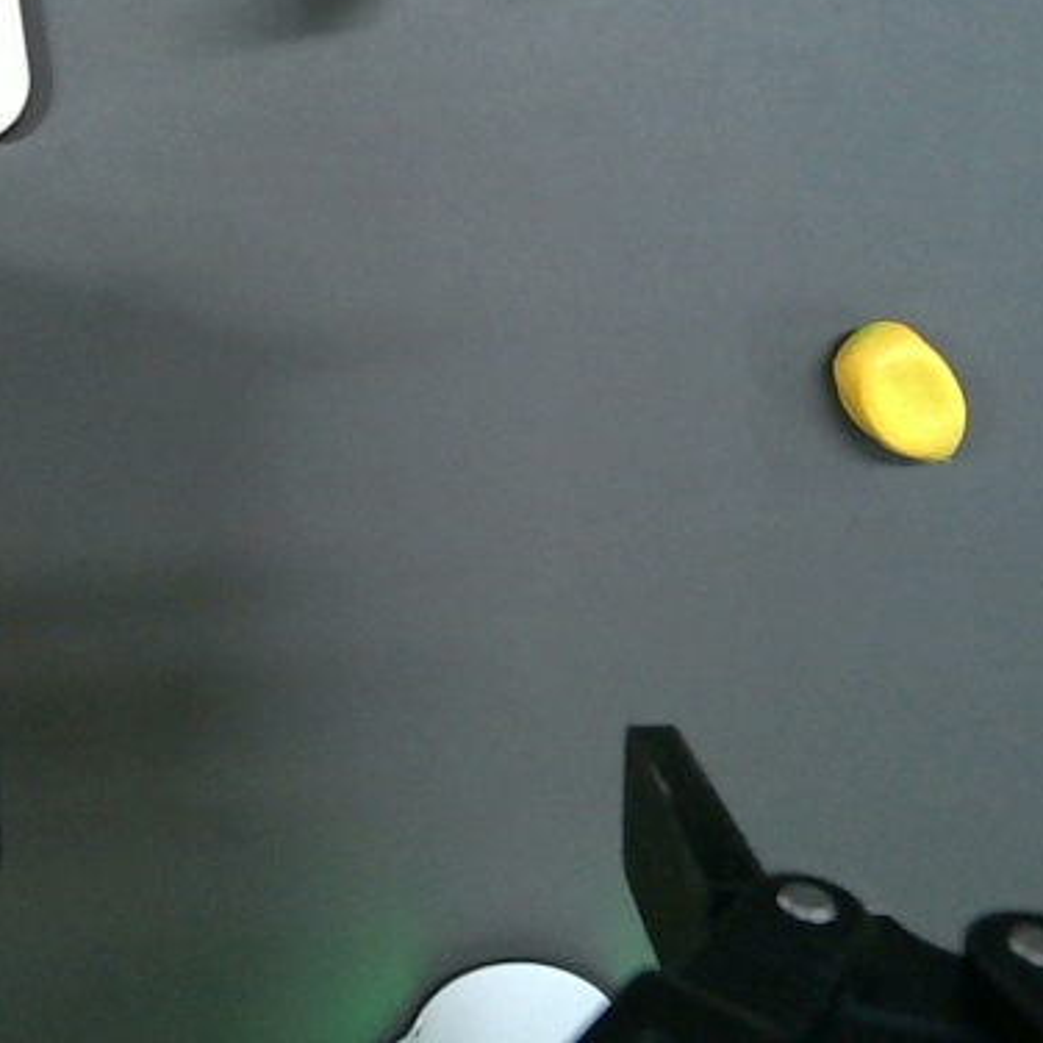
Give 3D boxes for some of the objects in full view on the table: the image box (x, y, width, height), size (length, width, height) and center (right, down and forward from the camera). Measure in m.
yellow lemon: [832, 322, 136, 141]; [0.080, 0.055, 0.034]; [0.208, -0.075, 0.633] m

